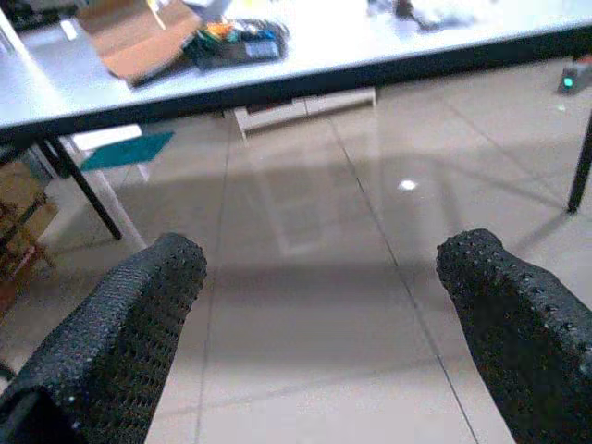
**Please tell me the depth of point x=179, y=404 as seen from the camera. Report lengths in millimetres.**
roughly 845 millimetres

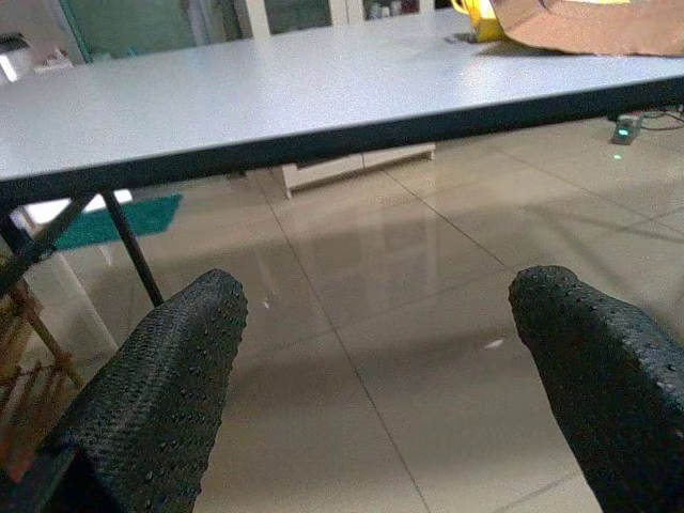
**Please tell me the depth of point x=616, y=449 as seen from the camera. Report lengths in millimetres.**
roughly 66 millimetres

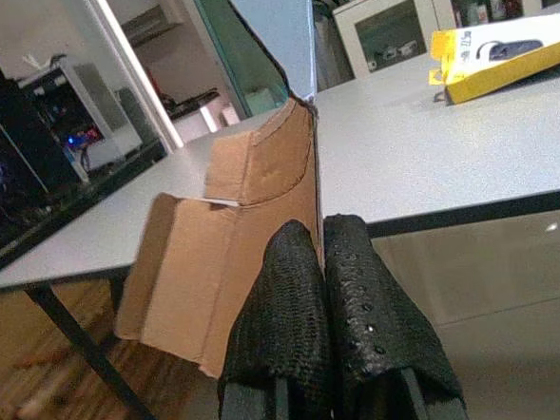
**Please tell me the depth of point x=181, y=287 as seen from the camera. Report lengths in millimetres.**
roughly 202 millimetres

